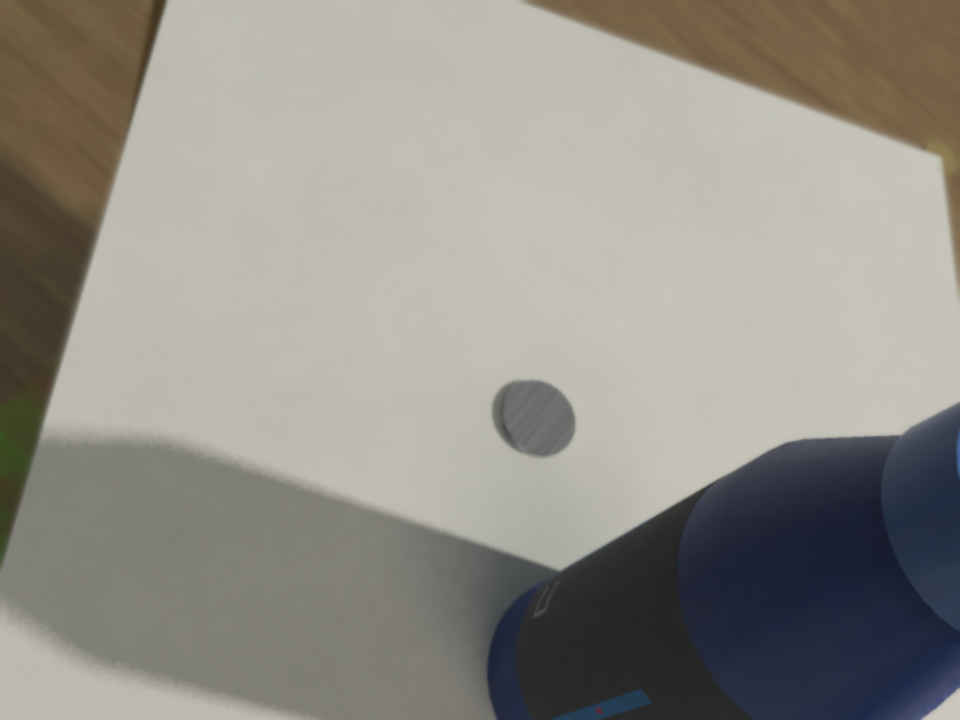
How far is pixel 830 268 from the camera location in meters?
0.32

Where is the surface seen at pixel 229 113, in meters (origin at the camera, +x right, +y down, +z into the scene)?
(-0.058, -0.057, 0.264)

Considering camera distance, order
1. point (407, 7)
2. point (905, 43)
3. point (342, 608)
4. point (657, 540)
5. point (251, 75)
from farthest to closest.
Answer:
point (905, 43), point (407, 7), point (251, 75), point (342, 608), point (657, 540)

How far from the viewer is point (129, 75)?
146.0 centimetres

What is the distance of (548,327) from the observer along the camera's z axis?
0.896ft

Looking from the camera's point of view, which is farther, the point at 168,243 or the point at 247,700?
the point at 168,243

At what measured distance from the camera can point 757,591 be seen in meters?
0.15

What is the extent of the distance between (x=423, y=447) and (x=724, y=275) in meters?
0.10

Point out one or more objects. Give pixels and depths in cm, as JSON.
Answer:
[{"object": "coin", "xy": [537, 418], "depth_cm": 25.9}]

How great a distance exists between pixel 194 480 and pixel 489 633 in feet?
0.22

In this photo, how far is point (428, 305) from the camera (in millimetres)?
263

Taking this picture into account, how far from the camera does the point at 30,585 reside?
0.21 m

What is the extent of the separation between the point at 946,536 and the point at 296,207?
0.556ft

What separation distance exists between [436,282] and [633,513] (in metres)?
0.07

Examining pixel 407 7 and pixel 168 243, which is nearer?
pixel 168 243

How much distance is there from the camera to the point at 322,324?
9.85 inches

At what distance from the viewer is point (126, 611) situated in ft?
0.69

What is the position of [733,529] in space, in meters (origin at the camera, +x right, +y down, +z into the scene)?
(0.035, 0.024, 0.160)
